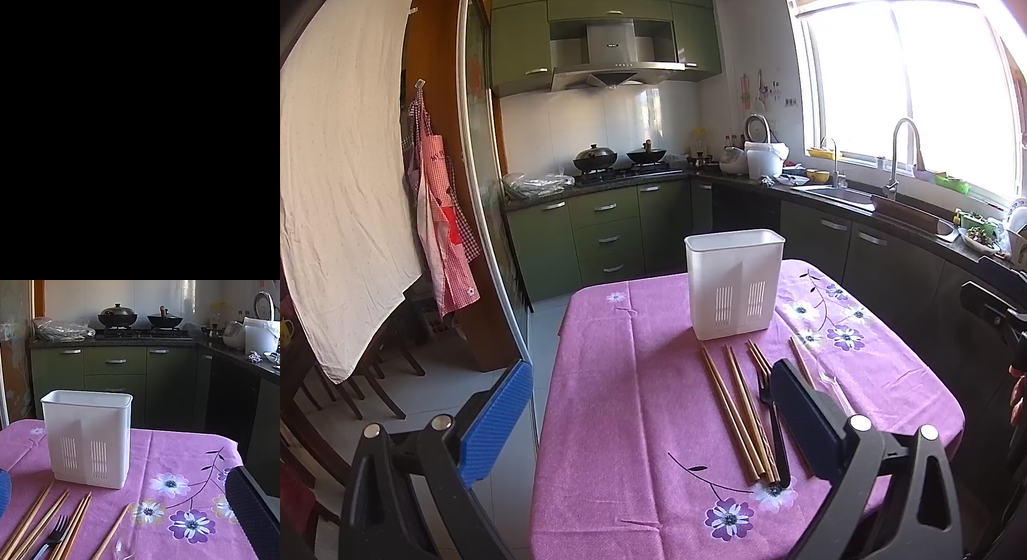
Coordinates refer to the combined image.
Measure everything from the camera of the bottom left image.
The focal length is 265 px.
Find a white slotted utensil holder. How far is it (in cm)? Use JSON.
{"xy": [89, 438], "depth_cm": 41.8}
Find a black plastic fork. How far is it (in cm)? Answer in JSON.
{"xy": [38, 551], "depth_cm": 30.4}
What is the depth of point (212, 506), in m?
0.39
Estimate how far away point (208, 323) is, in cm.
236.6
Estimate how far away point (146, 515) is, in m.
0.38
